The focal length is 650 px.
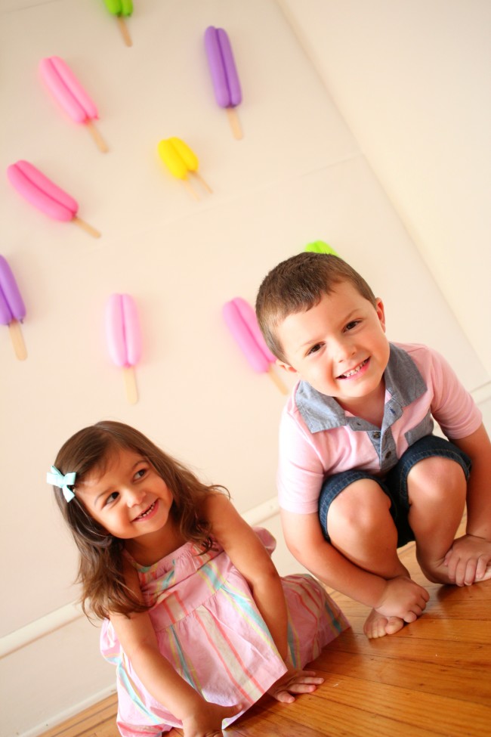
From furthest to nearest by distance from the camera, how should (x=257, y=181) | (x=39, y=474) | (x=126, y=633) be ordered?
1. (x=257, y=181)
2. (x=39, y=474)
3. (x=126, y=633)

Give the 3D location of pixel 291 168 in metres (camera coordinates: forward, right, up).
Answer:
(1.79, 0.13, 0.55)

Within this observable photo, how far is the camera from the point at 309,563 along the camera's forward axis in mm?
998

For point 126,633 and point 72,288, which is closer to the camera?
point 126,633

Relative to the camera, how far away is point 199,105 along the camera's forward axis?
176 cm

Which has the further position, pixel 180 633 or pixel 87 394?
pixel 87 394

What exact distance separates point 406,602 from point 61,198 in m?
1.19

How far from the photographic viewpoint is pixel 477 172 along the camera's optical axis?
1390 millimetres

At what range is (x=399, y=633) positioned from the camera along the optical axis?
908mm

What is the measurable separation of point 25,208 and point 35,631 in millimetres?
979

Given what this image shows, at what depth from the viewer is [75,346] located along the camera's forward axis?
1.57m

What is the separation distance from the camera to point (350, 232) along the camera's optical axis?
1802mm

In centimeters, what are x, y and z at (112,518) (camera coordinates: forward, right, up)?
(101, -21, -23)

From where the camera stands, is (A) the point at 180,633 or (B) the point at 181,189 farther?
(B) the point at 181,189

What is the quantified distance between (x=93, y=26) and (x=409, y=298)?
3.64 ft

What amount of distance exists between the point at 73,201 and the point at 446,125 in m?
0.89

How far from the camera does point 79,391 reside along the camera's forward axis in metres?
1.55

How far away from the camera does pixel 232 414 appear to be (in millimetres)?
1642

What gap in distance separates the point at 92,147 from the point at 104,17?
0.37m

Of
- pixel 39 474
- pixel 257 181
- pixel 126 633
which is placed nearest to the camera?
pixel 126 633

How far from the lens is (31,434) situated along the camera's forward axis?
1506 millimetres

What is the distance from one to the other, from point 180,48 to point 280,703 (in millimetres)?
1594

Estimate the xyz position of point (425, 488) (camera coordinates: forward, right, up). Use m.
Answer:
(0.95, 0.26, -0.18)
